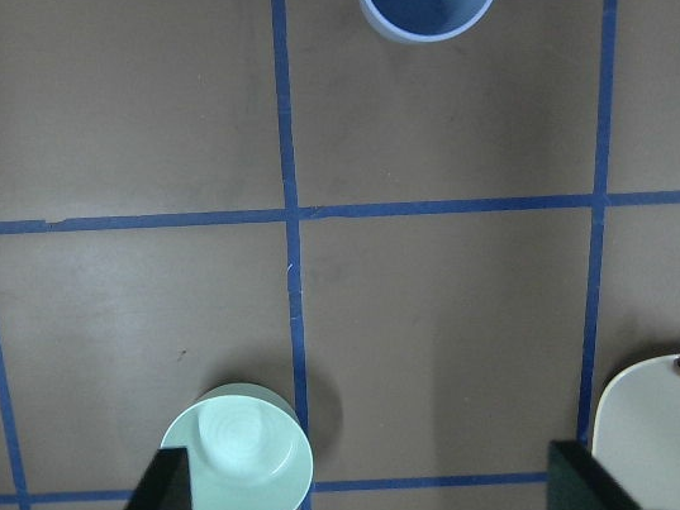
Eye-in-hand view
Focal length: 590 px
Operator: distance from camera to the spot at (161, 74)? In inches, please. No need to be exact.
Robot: 17
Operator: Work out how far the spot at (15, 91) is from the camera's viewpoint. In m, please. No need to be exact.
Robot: 0.42
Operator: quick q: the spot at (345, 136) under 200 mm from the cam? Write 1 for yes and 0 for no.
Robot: 0
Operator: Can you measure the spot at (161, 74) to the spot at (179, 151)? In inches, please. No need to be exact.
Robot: 2
